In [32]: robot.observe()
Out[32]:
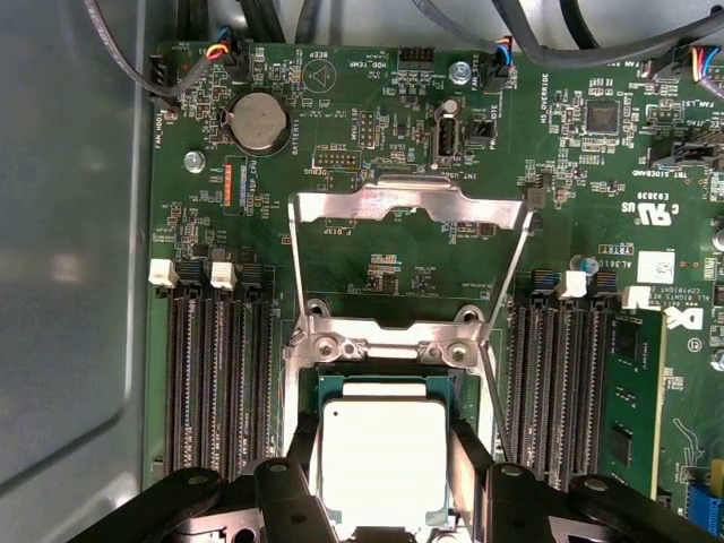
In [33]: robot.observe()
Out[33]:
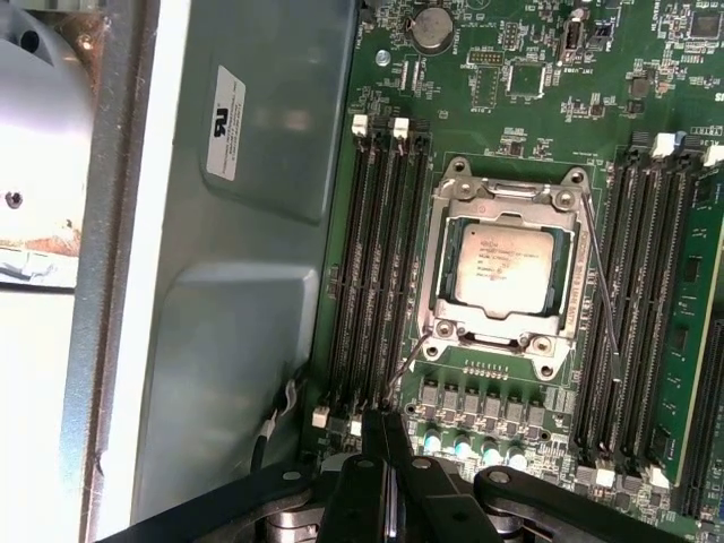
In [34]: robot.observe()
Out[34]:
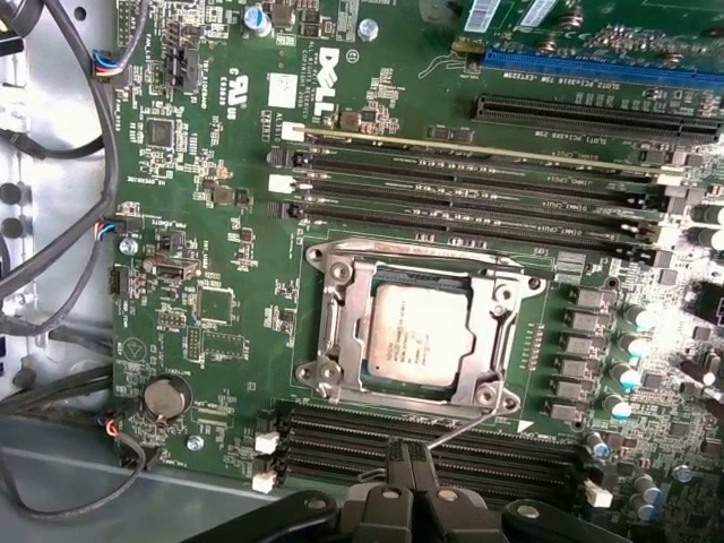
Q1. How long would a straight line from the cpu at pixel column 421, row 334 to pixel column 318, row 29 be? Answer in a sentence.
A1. It comes to 13.4 centimeters.

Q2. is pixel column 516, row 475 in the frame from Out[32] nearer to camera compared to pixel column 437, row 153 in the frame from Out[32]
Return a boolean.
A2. True

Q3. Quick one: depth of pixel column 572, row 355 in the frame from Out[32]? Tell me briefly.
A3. 16.0 centimeters, roughly.

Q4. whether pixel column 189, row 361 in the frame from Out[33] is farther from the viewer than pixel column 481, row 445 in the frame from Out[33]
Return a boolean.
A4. False

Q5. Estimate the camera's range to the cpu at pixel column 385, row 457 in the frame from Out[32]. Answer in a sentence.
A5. It's about 15.2 centimeters away.

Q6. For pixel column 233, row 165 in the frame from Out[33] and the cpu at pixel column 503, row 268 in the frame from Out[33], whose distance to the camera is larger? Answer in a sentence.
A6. The cpu at pixel column 503, row 268 in the frame from Out[33] is further.

